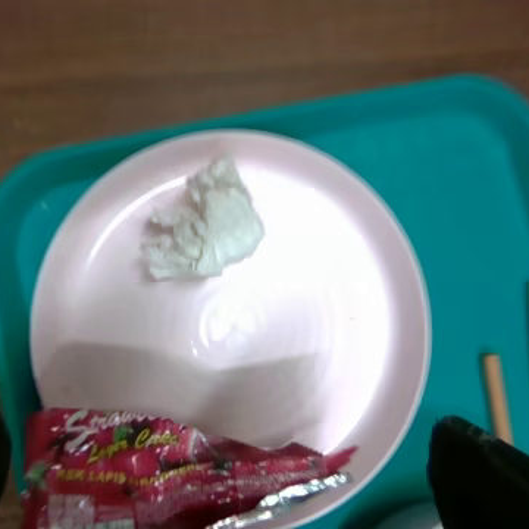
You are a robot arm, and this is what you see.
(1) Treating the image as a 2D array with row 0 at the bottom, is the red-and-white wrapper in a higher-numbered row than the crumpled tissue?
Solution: no
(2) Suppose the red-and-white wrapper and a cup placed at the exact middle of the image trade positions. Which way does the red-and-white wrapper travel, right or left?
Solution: right
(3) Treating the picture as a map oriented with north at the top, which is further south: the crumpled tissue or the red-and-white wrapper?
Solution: the red-and-white wrapper
